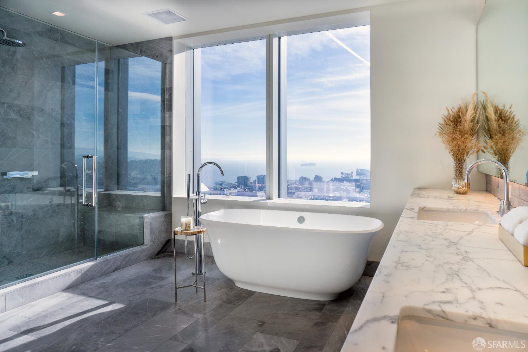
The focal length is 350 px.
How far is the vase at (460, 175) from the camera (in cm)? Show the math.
Opposite edges: (459, 160), (461, 194)
Actual size ≈ 26.5 cm
Size in the image = √((461 − 459)² + (194 − 160)²) = 34 px
Distance from the camera = focal length × actual size ÷ size in the image = 350 × 26.5 ÷ 34 = 272.8 cm
